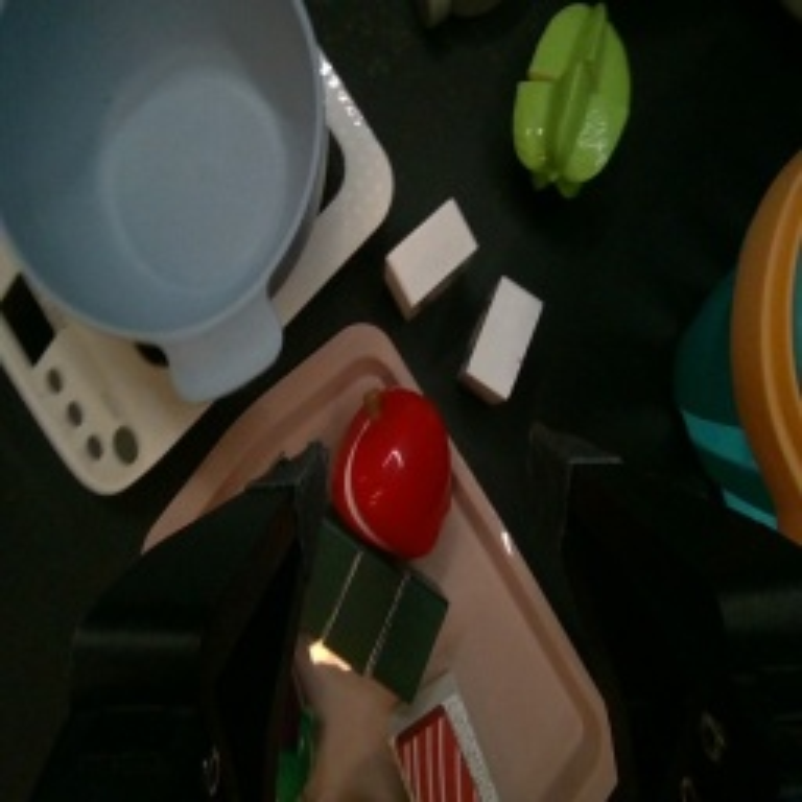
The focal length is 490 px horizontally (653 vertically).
Which of the desk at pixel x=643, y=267 and the red-and-white card is at the front, depth-wise?
red-and-white card
how far the red-and-white card at pixel x=455, y=765 from the pale blue bowl at pixel x=158, y=173
Report lengths in centimetres. Just the number.
22.9
Please work out how wide the apple is. Report lengths in centimetres. Just the number.
4.8
What's farther from the viewpoint: the pink tray or the small dark green block?
pink tray
